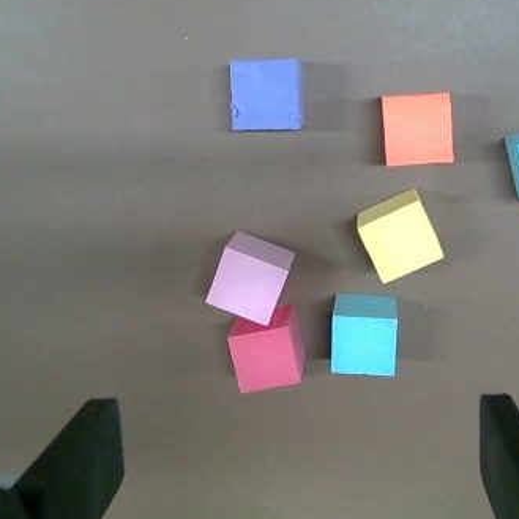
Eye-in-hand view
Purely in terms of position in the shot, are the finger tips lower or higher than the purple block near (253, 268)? Lower
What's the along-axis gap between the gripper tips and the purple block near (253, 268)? About 0.394 m
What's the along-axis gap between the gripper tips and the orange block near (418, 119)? About 0.377 m
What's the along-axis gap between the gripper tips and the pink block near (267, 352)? About 0.404 m
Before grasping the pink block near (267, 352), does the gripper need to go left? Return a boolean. True
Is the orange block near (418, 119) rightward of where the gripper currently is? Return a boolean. True
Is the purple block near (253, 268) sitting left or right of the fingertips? Left
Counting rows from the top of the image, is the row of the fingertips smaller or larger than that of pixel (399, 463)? Smaller
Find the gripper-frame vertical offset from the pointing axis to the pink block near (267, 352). Down 0.152 m
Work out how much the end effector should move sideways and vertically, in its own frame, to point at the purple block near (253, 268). Left 0.068 m and down 0.067 m
